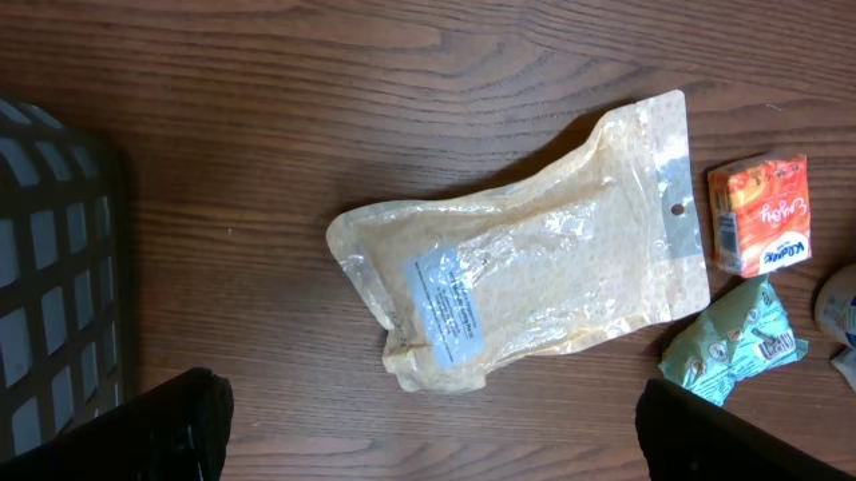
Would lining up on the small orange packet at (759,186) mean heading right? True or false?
True.
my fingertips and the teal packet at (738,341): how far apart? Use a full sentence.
Measured from the fingertips, the teal packet at (738,341) is 29.4 centimeters away.
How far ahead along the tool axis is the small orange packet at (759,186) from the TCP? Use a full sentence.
Along where the gripper points, the separation between its tips and the small orange packet at (759,186) is 19.5 centimeters.
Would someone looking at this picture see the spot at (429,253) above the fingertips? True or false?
True.
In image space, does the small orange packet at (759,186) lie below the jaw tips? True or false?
False.
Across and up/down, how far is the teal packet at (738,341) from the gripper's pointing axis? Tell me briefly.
The gripper should go 21.3 centimeters right and 11.9 centimeters down.
